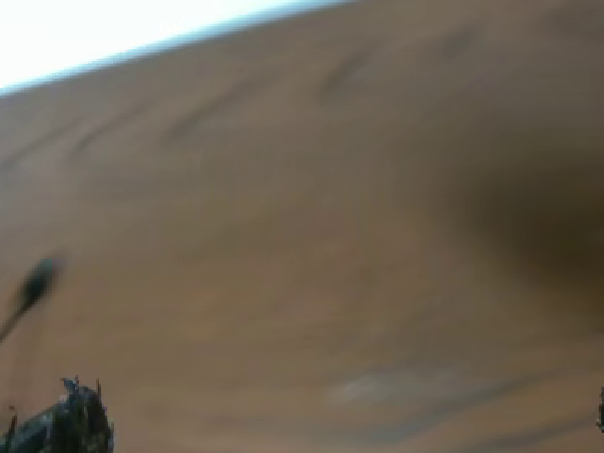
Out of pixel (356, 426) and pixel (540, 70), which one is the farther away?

Pixel (540, 70).

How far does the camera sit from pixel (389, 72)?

356 millimetres.

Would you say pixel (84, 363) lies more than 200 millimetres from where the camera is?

Yes.

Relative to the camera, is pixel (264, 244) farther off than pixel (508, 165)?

Yes.

